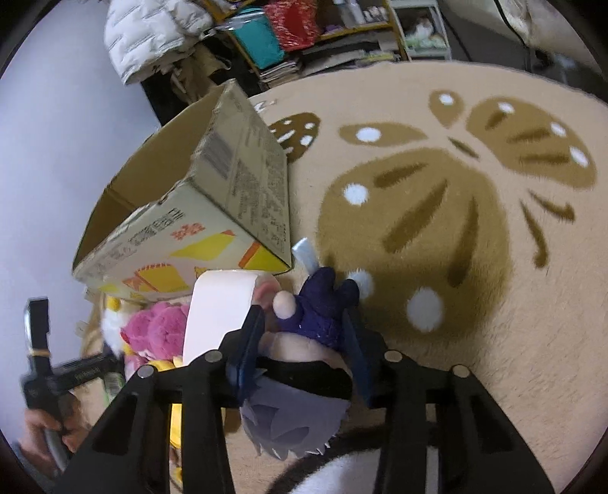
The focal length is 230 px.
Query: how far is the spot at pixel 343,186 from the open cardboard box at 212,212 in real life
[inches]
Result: 4.8 inches.
